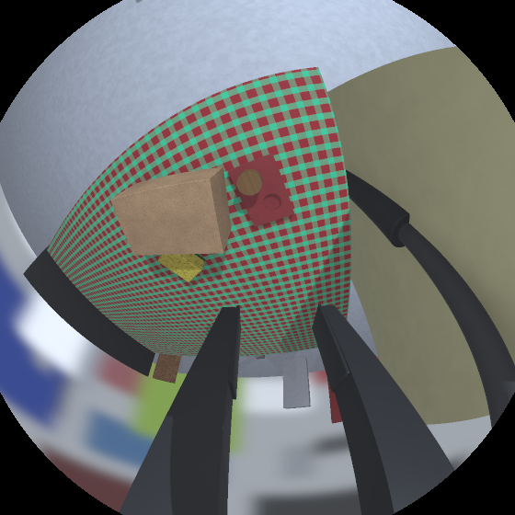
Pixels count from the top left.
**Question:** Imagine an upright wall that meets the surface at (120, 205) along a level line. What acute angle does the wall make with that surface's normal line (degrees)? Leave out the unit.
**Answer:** 0

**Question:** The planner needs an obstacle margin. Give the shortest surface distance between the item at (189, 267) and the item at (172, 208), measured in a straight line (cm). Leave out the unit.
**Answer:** 1.4

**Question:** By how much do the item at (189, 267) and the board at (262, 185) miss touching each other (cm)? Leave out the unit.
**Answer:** 14.4

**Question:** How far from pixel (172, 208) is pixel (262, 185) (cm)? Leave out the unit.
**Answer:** 14.8

